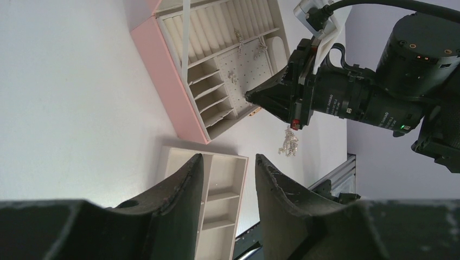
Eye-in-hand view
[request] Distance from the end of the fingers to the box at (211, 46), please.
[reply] 22.6 cm
